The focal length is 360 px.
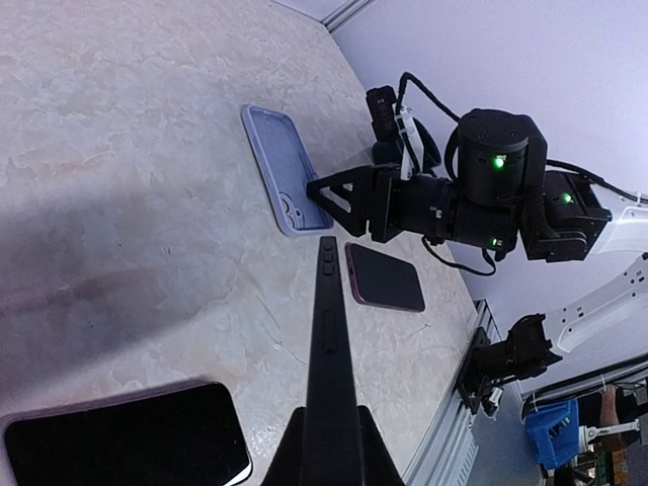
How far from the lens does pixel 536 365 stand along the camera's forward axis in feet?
1.496

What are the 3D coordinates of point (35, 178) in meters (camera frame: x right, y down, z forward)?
(-0.184, -0.041, 0.173)

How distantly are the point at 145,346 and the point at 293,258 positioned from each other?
16.5cm

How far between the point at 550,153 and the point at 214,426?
2.303 feet

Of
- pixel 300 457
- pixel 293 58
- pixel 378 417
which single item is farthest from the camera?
pixel 293 58

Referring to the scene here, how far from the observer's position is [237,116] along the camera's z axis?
350 mm

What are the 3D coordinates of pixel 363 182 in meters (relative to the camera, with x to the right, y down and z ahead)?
(0.034, -0.053, 0.311)

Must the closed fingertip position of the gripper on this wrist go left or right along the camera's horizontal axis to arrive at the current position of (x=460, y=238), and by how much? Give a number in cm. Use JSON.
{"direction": "right", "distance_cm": 12.2}

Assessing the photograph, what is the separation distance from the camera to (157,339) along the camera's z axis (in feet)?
0.666

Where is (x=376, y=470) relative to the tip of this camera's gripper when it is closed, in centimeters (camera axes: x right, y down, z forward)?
(0.9, -0.5, -3.2)

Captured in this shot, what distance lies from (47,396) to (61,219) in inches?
4.20

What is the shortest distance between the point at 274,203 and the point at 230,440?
0.702 feet

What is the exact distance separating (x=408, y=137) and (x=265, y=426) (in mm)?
269

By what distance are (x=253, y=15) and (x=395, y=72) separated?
0.363m

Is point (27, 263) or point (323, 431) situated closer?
point (323, 431)

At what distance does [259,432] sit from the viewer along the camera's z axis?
228mm

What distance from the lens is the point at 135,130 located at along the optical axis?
24.7cm

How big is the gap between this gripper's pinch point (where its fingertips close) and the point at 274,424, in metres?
0.173

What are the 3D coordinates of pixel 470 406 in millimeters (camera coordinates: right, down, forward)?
(220, 248, 475)

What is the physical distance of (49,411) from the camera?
13.4cm

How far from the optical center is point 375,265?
42.2 centimetres

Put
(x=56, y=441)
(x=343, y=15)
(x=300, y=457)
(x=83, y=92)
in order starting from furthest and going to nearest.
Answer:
(x=343, y=15), (x=83, y=92), (x=56, y=441), (x=300, y=457)

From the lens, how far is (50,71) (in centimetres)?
19.7

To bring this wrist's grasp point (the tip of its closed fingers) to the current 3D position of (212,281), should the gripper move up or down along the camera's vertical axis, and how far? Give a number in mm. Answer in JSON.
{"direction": "up", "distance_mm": 23}

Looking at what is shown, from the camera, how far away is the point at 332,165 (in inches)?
17.89

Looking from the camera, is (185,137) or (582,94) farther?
(582,94)

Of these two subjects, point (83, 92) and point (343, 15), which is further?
point (343, 15)
